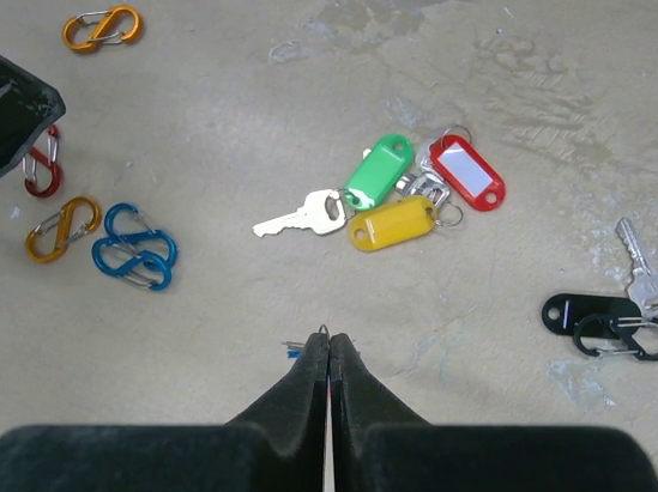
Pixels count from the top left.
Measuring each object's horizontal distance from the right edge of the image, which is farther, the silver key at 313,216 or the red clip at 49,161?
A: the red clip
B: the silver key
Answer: A
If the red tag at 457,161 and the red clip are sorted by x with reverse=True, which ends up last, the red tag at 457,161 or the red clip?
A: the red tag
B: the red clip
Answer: B
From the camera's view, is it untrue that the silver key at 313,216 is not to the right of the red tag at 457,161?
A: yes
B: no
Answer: B
